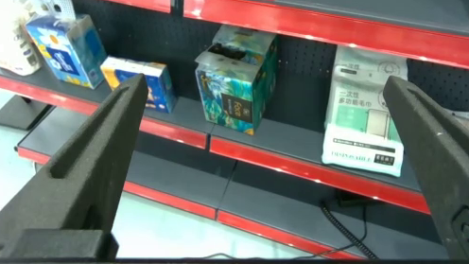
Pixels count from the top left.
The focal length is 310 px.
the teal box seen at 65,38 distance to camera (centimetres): 72.0
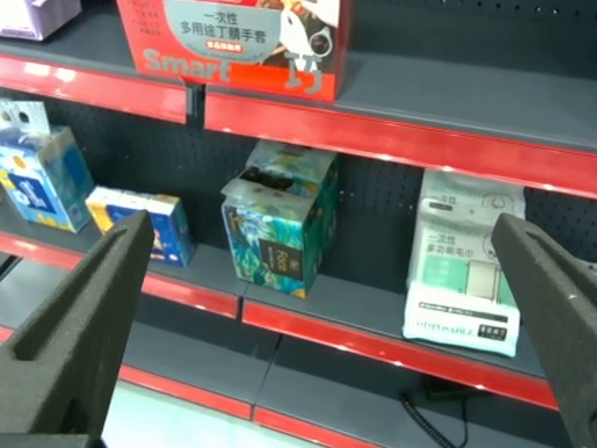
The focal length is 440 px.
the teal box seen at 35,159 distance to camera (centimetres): 72.1
